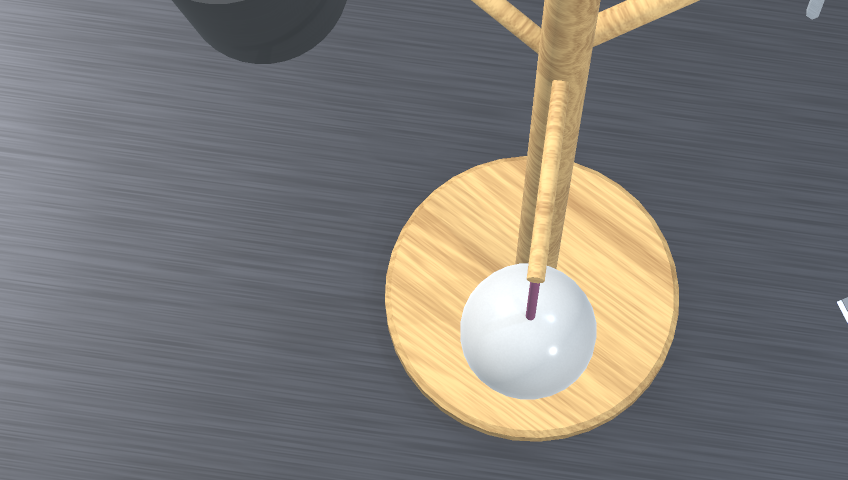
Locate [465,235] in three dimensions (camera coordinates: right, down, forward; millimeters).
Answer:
(21, -2, 1253)

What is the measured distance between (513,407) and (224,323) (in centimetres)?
15.5

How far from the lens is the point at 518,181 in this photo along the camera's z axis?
1262mm

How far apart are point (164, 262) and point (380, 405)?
0.14 meters

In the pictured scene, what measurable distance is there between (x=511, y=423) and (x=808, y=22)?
275 mm

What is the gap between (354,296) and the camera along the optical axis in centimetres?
125.8

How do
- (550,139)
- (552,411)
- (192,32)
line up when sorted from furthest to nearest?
(192,32) > (552,411) > (550,139)

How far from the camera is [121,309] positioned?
49.44 inches

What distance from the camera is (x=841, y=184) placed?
1276 mm

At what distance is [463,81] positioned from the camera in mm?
1294

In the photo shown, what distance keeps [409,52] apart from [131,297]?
0.20 m

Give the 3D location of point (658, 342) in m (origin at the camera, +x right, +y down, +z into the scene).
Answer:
(0.118, 0.052, 1.235)

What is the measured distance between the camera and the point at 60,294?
1.26m

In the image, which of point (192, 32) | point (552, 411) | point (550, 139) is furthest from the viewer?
point (192, 32)

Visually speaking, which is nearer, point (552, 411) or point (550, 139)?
point (550, 139)

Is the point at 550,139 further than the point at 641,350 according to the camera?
No

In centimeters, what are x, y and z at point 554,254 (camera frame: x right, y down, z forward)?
(6.2, 0.7, 115.9)

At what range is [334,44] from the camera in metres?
1.30

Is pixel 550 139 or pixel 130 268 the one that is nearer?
pixel 550 139

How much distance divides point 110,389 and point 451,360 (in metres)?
0.17

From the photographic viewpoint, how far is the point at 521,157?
1.27 m

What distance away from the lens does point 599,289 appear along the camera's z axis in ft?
4.08

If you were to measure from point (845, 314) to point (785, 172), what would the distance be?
8.2 centimetres
